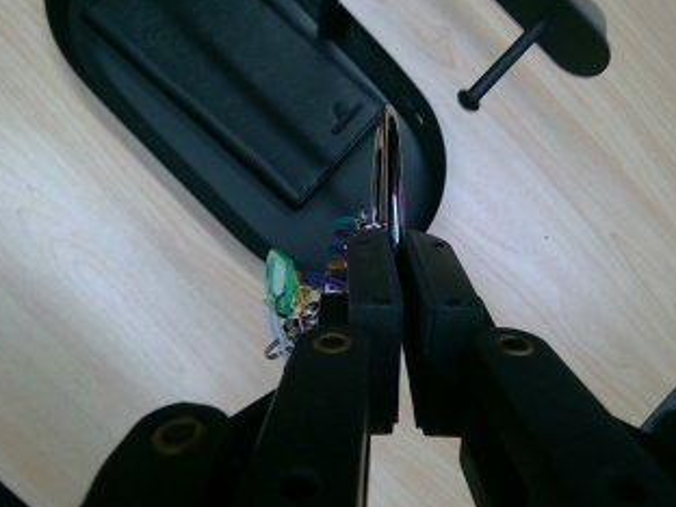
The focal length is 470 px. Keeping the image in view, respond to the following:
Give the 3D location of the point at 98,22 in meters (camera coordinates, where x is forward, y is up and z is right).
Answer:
(0.319, 0.154, -0.159)

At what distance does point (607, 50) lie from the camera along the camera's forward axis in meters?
0.147

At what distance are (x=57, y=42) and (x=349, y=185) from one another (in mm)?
210

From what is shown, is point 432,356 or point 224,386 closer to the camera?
point 432,356

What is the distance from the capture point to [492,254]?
1.122ft

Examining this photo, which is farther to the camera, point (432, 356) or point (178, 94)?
point (178, 94)

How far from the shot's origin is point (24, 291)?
32.4 cm

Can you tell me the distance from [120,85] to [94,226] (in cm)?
9.7

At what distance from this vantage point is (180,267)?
32.9 cm

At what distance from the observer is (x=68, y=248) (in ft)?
1.067

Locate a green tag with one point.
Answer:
(276, 280)

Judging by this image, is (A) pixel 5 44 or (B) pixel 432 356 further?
(A) pixel 5 44

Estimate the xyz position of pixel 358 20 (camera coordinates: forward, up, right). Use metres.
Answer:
(0.334, 0.166, 0.015)

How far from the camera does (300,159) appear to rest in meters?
0.332

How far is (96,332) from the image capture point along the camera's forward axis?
0.327 meters

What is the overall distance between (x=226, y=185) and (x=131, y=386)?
0.503ft

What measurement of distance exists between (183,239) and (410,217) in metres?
0.159

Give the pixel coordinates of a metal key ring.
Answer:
[388, 174]

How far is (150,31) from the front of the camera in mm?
325
